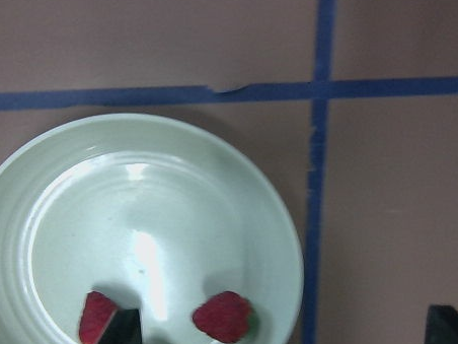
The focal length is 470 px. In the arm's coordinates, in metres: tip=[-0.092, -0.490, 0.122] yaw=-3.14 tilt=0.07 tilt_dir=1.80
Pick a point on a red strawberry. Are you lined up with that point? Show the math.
Red strawberry: at (223, 318)
Where the gripper would land: (270, 225)
Offset right in the picture ~ -0.028 m
Offset up in the picture ~ -0.055 m
Picture right, in the arm's axes = (cos(yaw), sin(yaw)) = (cos(-3.14), sin(-3.14)) = (-1.000, -0.002)
Picture up, in the arm's axes = (-sin(yaw), cos(yaw)) = (0.002, -1.000)
Move = offset right * picture right + offset up * picture up = -0.028 * (-1.000, -0.002) + (-0.055) * (0.002, -1.000) = (0.028, 0.055) m
New position = tip + move = (-0.092, -0.490) + (0.028, 0.055) = (-0.064, -0.435) m
Length of the move = sqrt(0.028**2 + 0.055**2) = 0.062 m
Lined up (within 0.02 m)? 0.062 >= 0.02, so no
